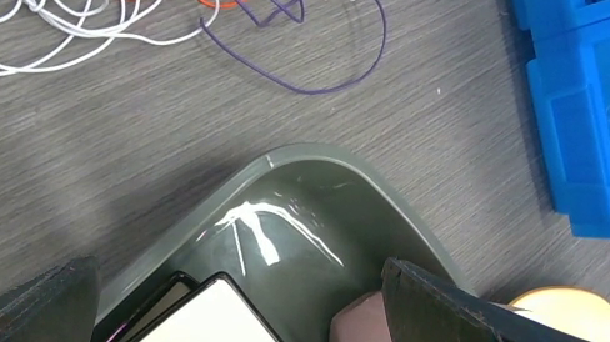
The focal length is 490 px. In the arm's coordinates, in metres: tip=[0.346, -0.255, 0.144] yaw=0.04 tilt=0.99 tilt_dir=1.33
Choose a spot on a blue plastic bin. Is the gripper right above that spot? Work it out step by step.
Blue plastic bin: pixel (590, 70)
Where the gripper would land: (180, 256)
Error right in the picture ~ 0.288 m
Error up in the picture ~ 0.123 m
Picture right, in the arm's axes = (cos(yaw), sin(yaw)) = (cos(0.04), sin(0.04)) = (0.999, 0.040)
Picture up, in the arm's axes = (-sin(yaw), cos(yaw)) = (-0.040, 0.999)
Move = error right * picture right + error up * picture up = 0.288 * (0.999, 0.040) + 0.123 * (-0.040, 0.999) = (0.283, 0.134) m
Goal = tip + move = (0.346, -0.255) + (0.283, 0.134) = (0.629, -0.121) m
Length of the move = sqrt(0.283**2 + 0.134**2) = 0.313 m
Lined up (within 0.02 m)? 0.313 >= 0.02, so no
